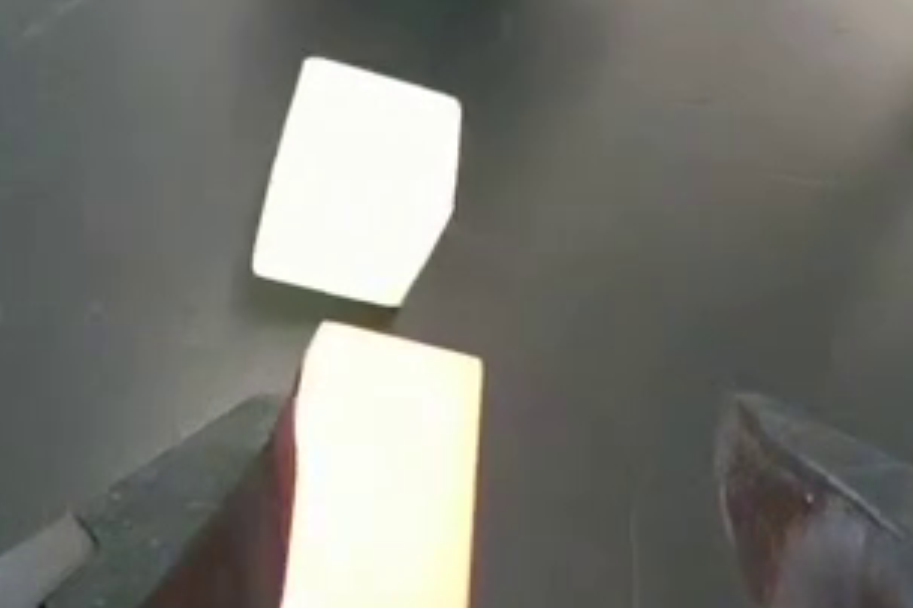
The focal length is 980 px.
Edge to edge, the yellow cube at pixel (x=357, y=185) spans 3.1cm.
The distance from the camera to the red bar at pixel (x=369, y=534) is 14.2cm.
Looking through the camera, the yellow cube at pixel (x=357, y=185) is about 16.3cm away.
